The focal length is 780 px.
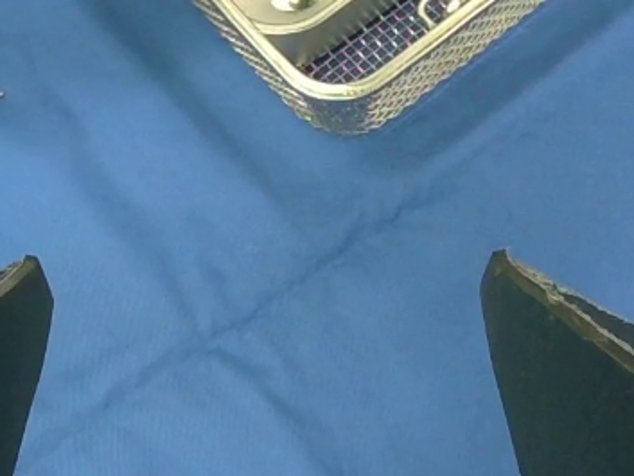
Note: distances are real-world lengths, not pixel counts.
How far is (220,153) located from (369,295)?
0.093m

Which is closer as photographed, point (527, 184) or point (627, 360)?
point (627, 360)

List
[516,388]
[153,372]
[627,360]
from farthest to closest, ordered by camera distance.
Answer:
[153,372], [516,388], [627,360]

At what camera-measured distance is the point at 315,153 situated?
1.143 feet

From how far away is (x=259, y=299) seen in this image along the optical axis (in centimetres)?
33.1

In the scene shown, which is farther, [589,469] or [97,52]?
[97,52]

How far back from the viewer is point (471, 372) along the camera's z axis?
321 millimetres

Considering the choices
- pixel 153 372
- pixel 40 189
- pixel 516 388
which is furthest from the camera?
pixel 40 189

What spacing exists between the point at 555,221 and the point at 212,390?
161mm

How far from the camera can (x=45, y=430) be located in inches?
12.56

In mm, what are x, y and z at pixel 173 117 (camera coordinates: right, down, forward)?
(-67, -56, 355)

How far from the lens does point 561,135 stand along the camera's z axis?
1.138ft

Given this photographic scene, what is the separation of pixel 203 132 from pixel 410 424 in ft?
0.510

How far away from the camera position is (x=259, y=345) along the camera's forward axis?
1.069ft

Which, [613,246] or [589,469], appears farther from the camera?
[613,246]

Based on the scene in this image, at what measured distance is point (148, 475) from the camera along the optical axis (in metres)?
0.313

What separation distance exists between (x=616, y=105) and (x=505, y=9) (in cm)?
7.1

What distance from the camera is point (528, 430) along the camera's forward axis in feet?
0.418

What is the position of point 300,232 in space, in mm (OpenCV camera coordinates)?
(-7, -3, 338)

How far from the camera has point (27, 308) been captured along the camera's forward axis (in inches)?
5.25

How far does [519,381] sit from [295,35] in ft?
0.708

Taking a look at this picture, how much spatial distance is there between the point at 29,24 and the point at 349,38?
164 mm

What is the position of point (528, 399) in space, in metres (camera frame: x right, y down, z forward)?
(0.033, 0.025, 0.127)
